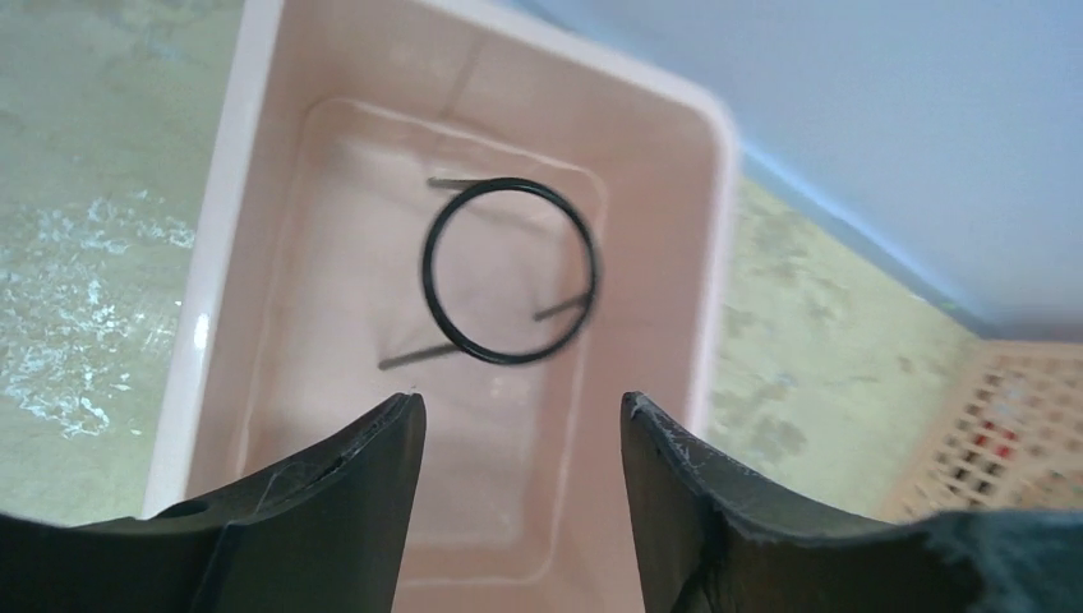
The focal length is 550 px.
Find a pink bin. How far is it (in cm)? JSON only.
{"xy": [392, 92], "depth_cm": 27.7}
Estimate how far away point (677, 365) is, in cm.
26.3
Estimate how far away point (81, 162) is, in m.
0.279
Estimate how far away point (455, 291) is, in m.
0.354
